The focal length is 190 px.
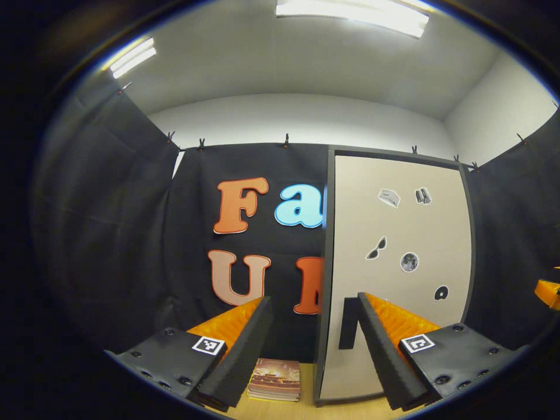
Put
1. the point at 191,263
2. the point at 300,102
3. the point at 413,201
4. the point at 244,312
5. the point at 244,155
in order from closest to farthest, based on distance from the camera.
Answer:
the point at 244,312, the point at 413,201, the point at 191,263, the point at 244,155, the point at 300,102

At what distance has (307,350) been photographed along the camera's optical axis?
2.101ft

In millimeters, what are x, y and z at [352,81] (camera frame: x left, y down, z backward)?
(-640, -1484, -1357)

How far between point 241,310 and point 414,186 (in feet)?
1.494

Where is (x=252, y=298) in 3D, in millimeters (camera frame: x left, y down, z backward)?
(138, 437, -736)

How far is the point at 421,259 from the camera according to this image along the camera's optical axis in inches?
12.19

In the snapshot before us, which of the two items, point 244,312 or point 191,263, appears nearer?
point 244,312

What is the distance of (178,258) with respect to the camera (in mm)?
797

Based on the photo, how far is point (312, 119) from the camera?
150.1 cm

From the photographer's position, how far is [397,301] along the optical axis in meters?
0.291

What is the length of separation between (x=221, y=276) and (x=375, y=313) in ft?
2.657

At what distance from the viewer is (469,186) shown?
1.915 ft

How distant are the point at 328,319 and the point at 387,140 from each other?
65.49 inches

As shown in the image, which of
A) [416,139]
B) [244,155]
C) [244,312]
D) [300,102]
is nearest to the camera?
[244,312]

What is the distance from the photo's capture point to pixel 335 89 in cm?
153.5

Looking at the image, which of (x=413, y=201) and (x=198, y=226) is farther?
(x=198, y=226)

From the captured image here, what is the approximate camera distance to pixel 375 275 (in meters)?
0.318

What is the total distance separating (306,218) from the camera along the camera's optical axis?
2.629 ft

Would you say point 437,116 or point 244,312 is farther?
point 437,116

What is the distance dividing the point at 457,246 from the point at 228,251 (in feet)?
2.760

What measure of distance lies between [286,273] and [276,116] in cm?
153.2

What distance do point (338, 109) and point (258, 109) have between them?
0.782 meters

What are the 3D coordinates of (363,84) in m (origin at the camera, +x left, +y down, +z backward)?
(-0.760, -1.465, -1.337)
